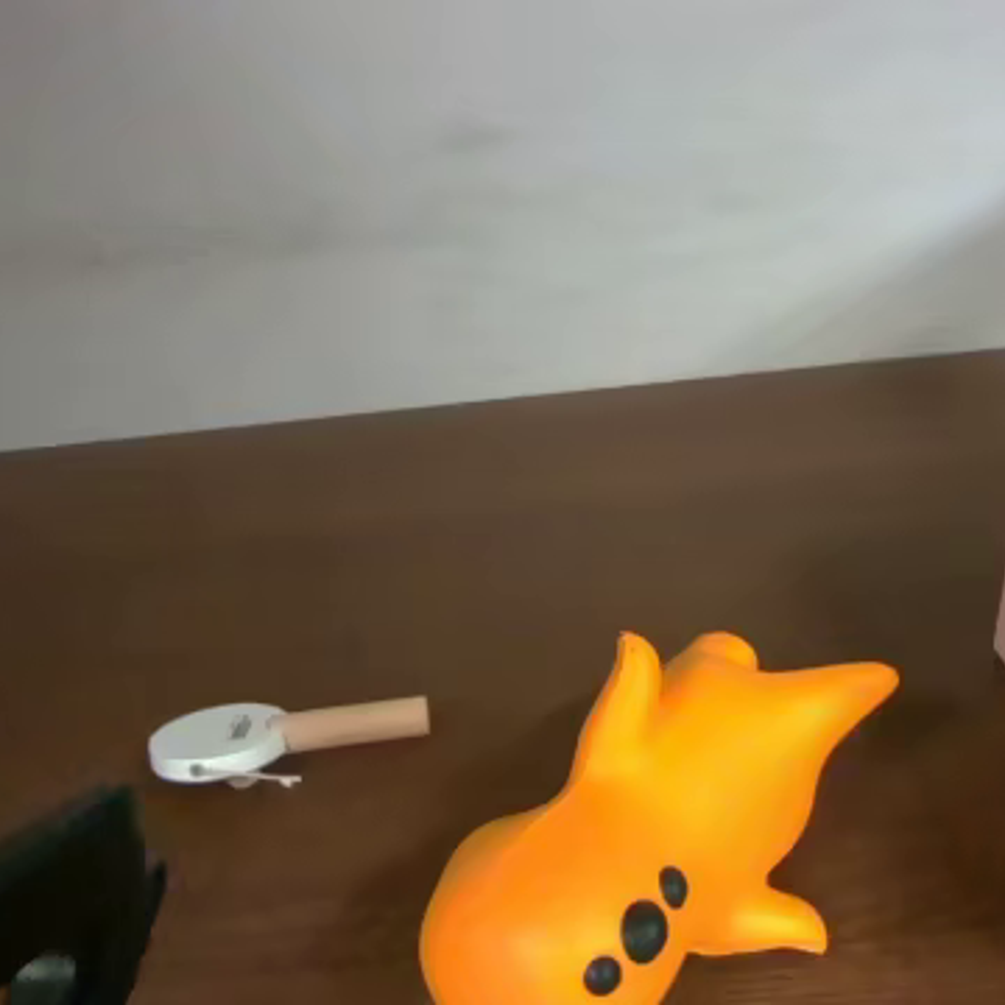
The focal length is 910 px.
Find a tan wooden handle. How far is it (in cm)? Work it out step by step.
Location: (378, 721)
Opposite edges: (284, 733), (428, 715)
Size in pixels = √((428 - 284)² + (733 - 715)²) = 145 px
True size ≈ 5.3 cm
Depth = focal length × true size / size in pixels = 910 × 5.3 / 145 = 33.3 cm
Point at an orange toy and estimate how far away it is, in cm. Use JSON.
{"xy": [601, 883], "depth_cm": 21.4}
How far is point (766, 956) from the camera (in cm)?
25.8
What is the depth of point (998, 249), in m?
0.586
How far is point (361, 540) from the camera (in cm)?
48.0
